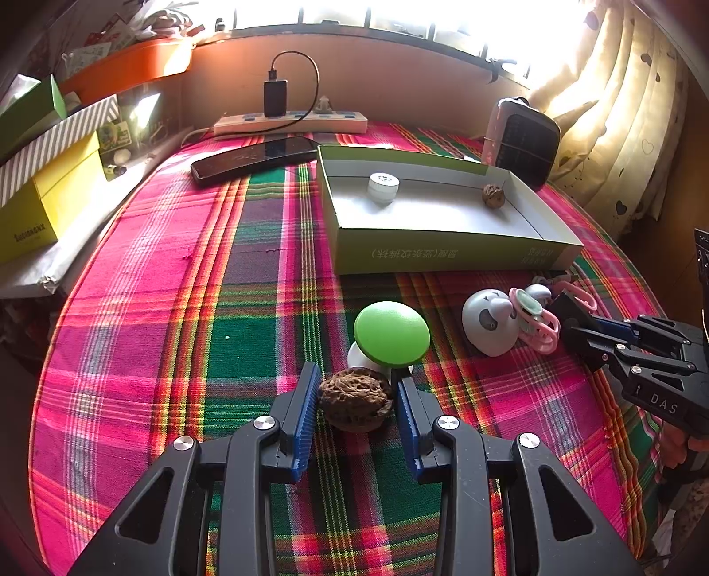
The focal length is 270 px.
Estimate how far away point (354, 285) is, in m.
0.17
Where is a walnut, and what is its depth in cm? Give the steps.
Position in the image: (355, 397)
Opposite edges: (323, 413), (391, 387)
Size in pixels = √((391 − 323)² + (413 − 387)²) = 73 px
Actual size ≈ 2.8 cm
Distance from the camera = focal length × actual size ÷ size in pixels = 270 × 2.8 ÷ 73 = 10.4 cm
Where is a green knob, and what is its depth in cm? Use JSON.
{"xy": [392, 335], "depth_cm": 11.3}
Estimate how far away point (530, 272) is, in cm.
20.4
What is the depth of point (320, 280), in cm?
16.9
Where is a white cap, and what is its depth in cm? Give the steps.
Position in the image: (382, 187)
Opposite edges: (368, 184), (397, 190)
Size in pixels = √((397 − 368)² + (190 − 184)²) = 30 px
Actual size ≈ 2.6 cm
Distance from the camera = focal length × actual size ÷ size in pixels = 270 × 2.6 ÷ 30 = 23.4 cm
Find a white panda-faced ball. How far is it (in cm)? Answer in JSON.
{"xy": [491, 324], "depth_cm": 13.9}
